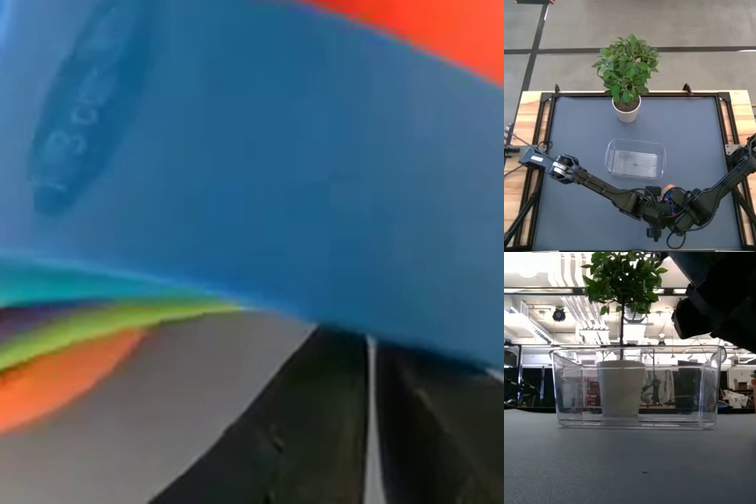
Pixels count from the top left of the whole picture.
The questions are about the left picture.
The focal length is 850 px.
Prompt: From where this photo was taken, how far away is point 474,72 in meters?
Response: about 0.081 metres

Prompt: Say the depth of point 426,260. I need it in meters.
Response: about 0.079 metres

Prompt: What's nearer the camera in this picture, point 200,413 or point 290,77?
Response: point 290,77

